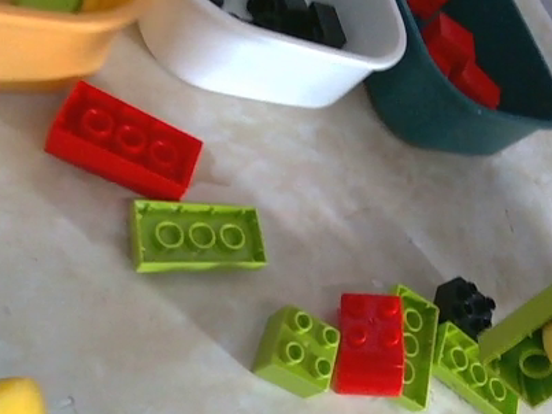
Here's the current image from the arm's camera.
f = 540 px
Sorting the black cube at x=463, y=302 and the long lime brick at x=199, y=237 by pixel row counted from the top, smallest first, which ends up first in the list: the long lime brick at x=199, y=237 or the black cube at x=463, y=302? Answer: the long lime brick
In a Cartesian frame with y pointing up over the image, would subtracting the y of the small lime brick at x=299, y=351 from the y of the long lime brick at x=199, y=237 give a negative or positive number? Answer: positive
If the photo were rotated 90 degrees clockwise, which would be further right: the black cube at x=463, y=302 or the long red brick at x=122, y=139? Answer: the long red brick
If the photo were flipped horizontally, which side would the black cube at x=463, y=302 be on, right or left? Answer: left
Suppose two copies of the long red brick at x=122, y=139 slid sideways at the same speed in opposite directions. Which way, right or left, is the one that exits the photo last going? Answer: right
